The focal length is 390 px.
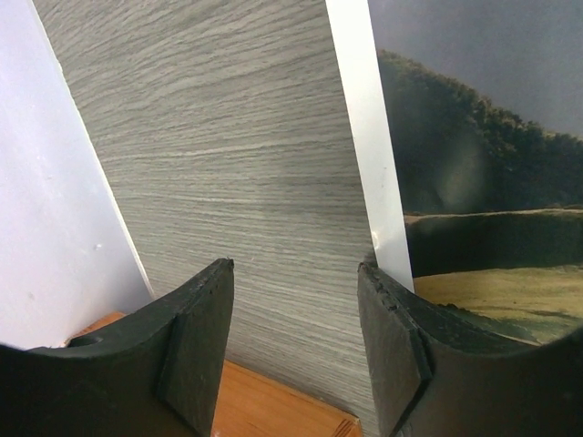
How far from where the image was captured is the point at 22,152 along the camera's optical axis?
11.85 inches

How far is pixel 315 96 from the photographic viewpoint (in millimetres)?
133

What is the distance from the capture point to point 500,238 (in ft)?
0.36

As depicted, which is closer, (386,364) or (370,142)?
(386,364)

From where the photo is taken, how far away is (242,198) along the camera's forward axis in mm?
180

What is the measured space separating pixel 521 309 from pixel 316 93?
3.70 inches

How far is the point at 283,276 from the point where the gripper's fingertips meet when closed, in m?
0.04

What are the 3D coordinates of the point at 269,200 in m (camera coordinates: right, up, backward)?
(-0.009, 0.008, -0.169)

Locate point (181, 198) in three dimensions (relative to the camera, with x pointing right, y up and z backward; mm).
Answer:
(-59, 11, -212)

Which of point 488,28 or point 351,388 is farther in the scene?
point 351,388

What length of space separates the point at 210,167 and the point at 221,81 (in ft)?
0.14

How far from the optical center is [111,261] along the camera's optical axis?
35.8cm

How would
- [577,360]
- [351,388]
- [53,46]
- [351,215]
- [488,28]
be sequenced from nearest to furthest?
[577,360], [488,28], [351,215], [351,388], [53,46]

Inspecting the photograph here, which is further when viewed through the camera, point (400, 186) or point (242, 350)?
point (242, 350)

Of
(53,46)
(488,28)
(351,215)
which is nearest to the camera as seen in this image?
(488,28)

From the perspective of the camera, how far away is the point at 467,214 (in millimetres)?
114

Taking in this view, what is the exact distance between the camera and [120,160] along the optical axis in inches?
9.31

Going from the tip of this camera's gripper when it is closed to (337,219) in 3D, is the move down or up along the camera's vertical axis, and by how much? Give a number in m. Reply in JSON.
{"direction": "up", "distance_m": 0.018}

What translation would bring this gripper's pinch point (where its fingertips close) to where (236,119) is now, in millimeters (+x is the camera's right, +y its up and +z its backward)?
(-24, 59, -12)

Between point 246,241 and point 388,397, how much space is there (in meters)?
0.11

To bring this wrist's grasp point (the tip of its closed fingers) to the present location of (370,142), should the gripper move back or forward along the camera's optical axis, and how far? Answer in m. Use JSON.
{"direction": "back", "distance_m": 0.025}

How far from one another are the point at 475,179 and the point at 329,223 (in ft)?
0.19

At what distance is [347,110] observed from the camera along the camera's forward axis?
0.13 meters

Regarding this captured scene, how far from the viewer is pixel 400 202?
0.413ft

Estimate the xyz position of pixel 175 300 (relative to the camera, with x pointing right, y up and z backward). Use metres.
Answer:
(-0.030, -0.021, -0.102)

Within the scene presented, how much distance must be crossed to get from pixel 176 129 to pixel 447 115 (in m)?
0.13

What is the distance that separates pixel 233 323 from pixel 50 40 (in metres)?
0.20
